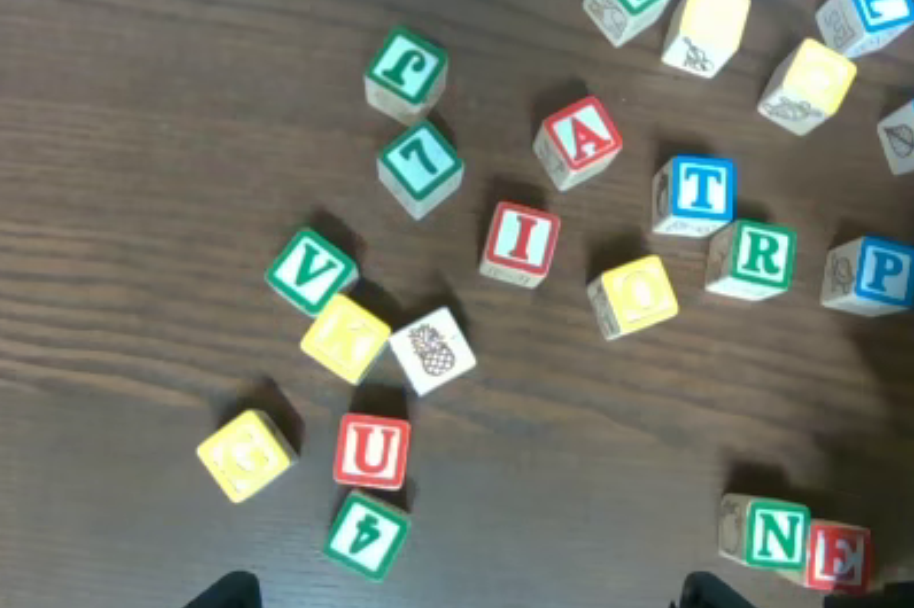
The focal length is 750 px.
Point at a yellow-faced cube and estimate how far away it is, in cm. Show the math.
Position in the image: (347, 336)
Edges: (317, 318), (374, 359)
Size in pixels = sqrt((374 - 317)**2 + (359 - 318)**2) = 70 px
Actual size ~ 3.2 cm
Distance from the camera = focal length * actual size / size in pixels = 750 * 3.2 / 70 = 34.3 cm
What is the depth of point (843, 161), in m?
0.39
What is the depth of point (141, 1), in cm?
37.1
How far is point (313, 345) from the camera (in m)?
0.33
